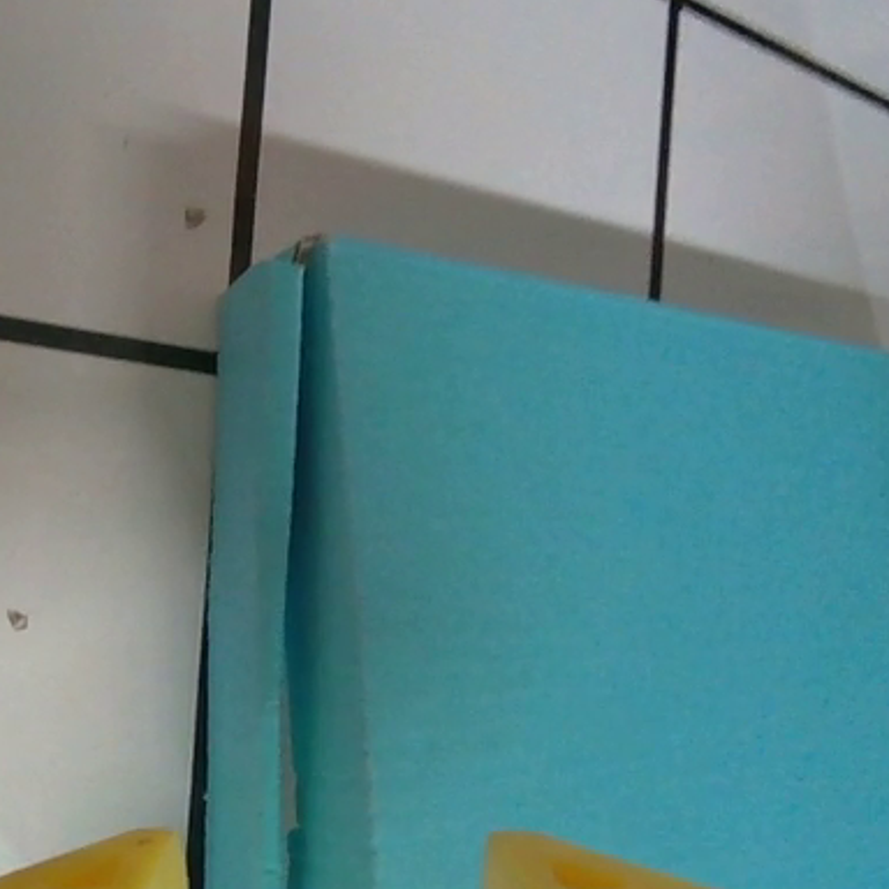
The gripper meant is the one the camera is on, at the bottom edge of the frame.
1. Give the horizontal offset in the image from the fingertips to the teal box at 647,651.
right 51mm
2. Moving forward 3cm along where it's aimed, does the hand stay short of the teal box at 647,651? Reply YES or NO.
YES
